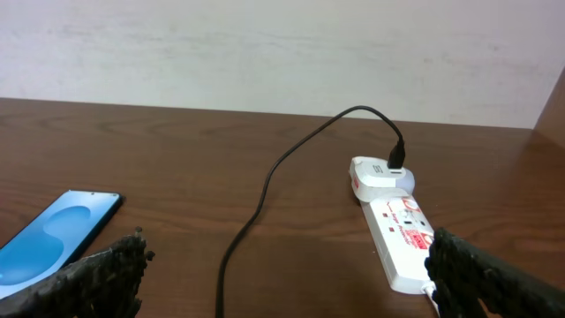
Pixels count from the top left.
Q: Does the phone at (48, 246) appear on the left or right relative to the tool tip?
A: left
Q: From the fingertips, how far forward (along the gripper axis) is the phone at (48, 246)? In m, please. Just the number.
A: 0.145
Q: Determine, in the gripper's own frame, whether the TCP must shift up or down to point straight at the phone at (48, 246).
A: down
